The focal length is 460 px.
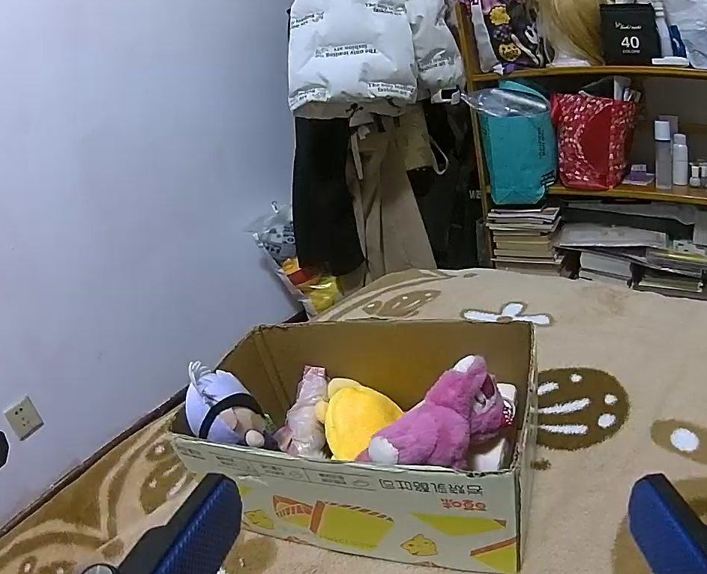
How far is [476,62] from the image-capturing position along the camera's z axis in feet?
3.701

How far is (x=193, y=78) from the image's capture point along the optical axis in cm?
121.4

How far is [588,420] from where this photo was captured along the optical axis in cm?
35.0

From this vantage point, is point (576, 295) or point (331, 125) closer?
point (576, 295)

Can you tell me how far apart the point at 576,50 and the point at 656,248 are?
57.0 cm

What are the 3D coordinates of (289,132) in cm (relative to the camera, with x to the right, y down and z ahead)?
(-22.1, -51.0, 146.4)

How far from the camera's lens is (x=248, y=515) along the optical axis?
320mm

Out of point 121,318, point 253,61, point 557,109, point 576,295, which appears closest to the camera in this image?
point 576,295

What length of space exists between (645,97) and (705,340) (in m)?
0.959

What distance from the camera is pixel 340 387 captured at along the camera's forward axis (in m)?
0.386

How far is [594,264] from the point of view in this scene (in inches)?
44.76

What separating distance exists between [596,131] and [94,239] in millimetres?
1306

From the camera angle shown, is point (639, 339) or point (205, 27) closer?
point (639, 339)

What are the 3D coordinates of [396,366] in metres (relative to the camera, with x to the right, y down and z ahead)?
(0.035, 0.065, 0.375)

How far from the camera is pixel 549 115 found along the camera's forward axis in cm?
105.3

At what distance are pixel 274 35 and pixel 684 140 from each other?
127.5 centimetres

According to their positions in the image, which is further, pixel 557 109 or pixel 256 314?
pixel 256 314

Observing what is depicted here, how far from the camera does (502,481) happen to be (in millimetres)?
205

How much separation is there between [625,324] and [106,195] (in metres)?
1.197

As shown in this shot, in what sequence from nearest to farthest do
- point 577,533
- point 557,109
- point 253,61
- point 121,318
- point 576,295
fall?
point 577,533
point 576,295
point 557,109
point 121,318
point 253,61

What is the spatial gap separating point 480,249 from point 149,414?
3.607 ft

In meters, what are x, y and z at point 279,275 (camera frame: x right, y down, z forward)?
(-0.244, -0.041, 1.510)

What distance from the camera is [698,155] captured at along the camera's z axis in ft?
3.237
